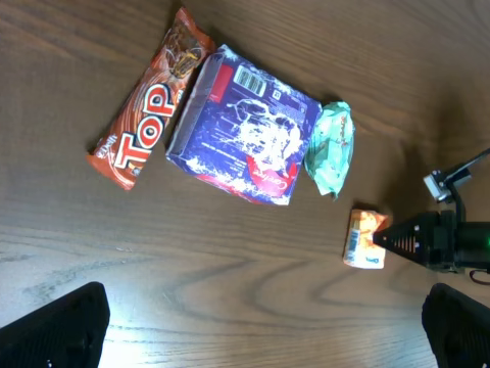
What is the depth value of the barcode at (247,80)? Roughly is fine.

317 millimeters

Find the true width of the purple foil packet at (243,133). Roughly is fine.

127 millimeters

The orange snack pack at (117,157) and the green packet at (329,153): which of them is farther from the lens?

The green packet

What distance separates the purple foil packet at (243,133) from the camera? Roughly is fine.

318 millimeters

